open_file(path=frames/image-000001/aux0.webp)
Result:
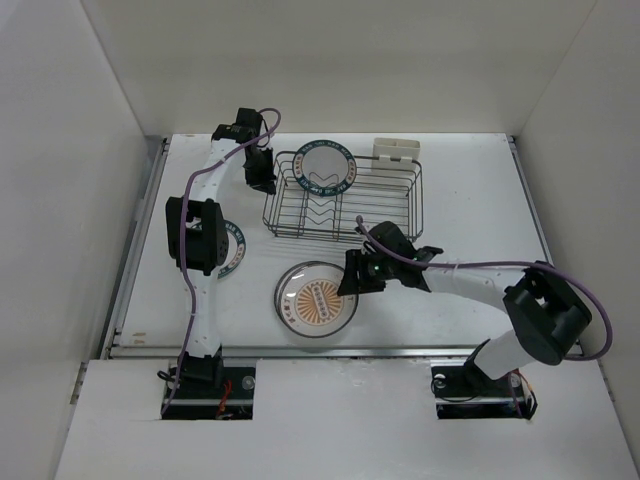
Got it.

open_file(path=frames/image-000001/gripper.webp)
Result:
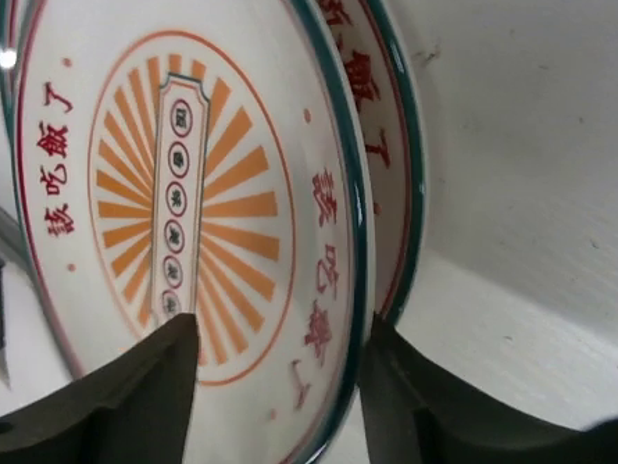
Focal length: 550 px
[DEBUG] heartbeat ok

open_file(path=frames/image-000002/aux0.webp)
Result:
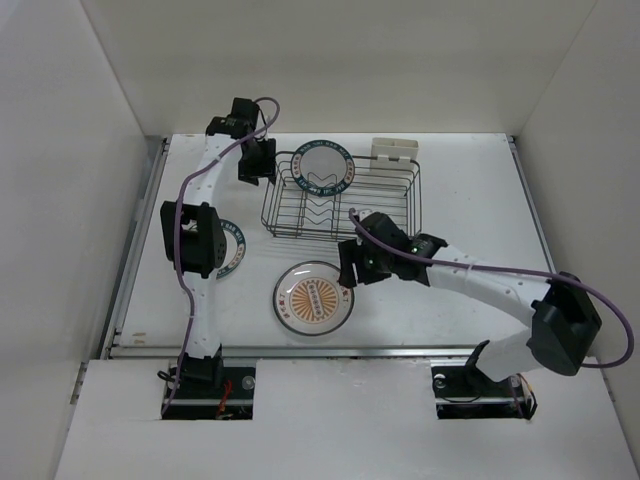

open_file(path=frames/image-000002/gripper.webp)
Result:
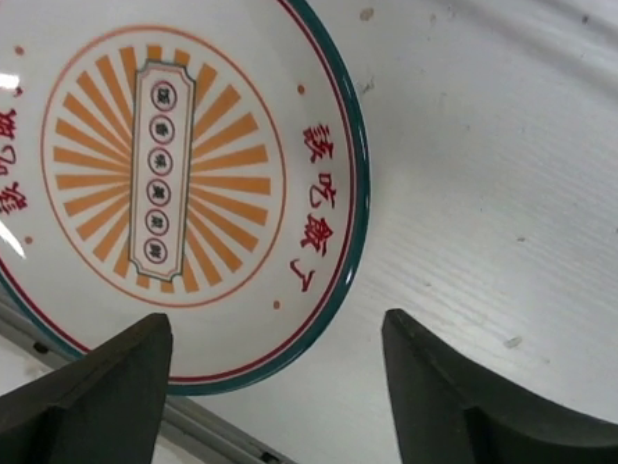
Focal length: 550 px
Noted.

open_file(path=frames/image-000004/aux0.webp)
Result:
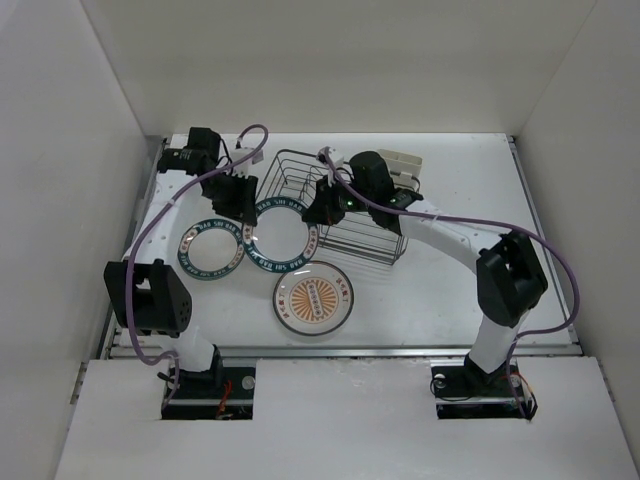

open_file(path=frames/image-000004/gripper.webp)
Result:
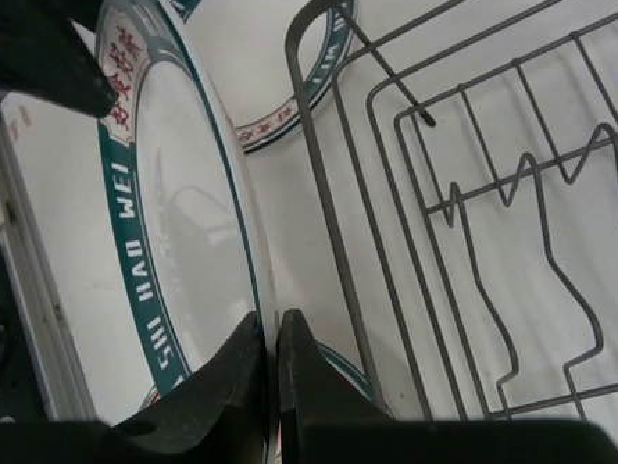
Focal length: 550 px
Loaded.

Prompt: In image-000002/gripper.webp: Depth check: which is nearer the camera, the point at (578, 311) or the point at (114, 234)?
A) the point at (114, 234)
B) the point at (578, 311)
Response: B

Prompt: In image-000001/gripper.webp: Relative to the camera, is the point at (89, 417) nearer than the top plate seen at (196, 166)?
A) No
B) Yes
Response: B

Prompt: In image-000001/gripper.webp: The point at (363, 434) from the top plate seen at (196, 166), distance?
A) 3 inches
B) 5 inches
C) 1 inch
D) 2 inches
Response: B

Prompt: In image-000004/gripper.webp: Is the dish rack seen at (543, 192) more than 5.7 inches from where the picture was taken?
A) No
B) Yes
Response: B

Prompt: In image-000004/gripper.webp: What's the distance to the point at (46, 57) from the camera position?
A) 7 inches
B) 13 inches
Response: A

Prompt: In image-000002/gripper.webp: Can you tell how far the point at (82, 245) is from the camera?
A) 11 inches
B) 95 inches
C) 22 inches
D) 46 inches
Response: A

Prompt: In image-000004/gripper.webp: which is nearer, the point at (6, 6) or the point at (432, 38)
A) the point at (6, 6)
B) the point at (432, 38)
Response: A

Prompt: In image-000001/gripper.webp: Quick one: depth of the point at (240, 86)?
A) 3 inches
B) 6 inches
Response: B

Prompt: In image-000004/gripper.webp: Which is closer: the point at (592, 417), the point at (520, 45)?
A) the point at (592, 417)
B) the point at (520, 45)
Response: A

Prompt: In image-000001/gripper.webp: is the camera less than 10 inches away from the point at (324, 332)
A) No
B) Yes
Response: B

